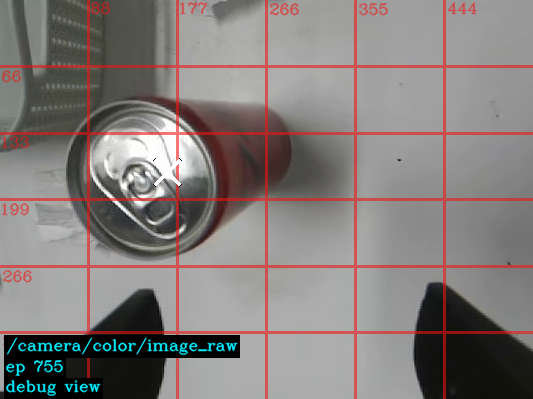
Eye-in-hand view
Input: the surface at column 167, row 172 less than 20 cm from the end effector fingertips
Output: Yes.
